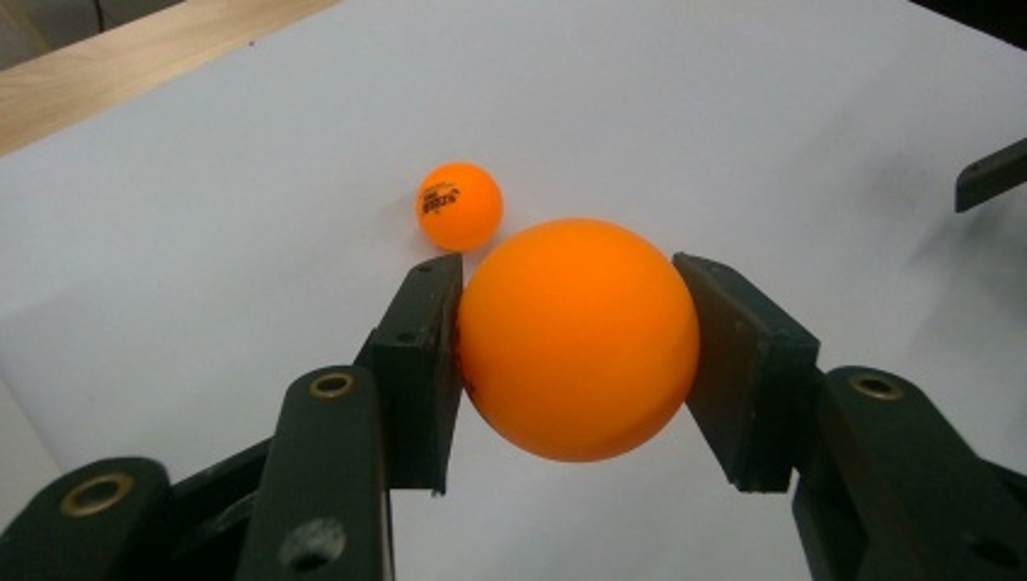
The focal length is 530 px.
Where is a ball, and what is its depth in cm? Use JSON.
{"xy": [459, 206], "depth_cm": 22.5}
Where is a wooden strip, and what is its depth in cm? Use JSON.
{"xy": [81, 78], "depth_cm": 32.9}
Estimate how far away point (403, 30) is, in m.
0.34
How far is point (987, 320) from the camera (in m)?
0.26
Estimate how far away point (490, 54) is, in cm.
33.6
